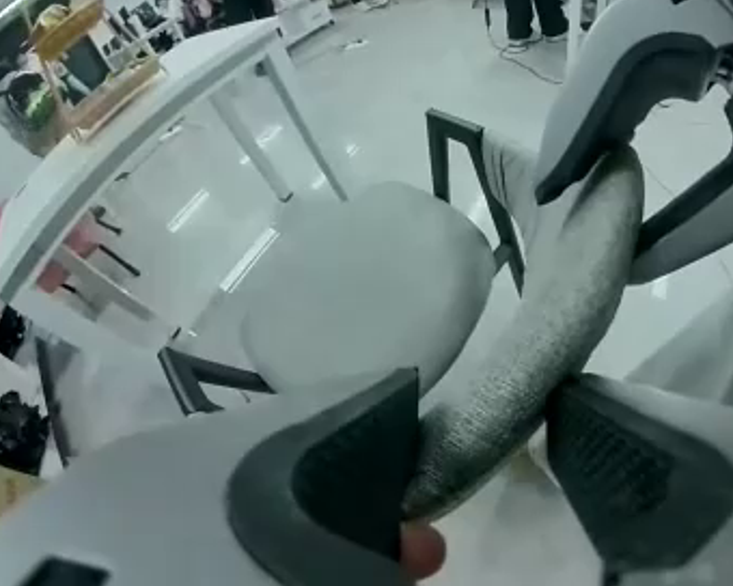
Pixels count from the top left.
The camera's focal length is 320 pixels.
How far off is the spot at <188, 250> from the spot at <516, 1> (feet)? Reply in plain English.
The direct distance between the spot at <516, 1> and the spot at <188, 250> works out to 7.8 feet.
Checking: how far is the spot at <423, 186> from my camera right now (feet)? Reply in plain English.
The z-distance from the camera to the spot at <423, 186> is 4.1 feet.
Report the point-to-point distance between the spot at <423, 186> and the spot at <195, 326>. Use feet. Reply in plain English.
The distance from the spot at <423, 186> to the spot at <195, 326> is 3.5 feet.
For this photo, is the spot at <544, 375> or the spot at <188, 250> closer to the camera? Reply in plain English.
From the camera's viewpoint, the closer of the spot at <544, 375> and the spot at <188, 250> is the spot at <544, 375>.
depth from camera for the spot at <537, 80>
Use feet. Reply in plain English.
The scene depth at the spot at <537, 80> is 4.3 feet.
